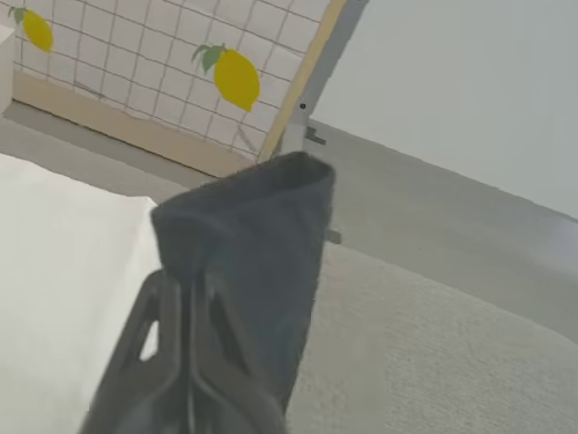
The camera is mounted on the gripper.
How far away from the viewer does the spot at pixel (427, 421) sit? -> 38.2 centimetres.
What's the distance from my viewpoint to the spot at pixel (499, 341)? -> 47.3 centimetres.
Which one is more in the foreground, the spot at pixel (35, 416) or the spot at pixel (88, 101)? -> The spot at pixel (35, 416).
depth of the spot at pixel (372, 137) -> 108.2 centimetres.
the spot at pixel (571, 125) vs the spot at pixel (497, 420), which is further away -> The spot at pixel (571, 125).
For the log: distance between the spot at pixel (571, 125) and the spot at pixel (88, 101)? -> 77.9 centimetres.
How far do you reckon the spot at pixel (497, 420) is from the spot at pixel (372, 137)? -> 72.6 centimetres.
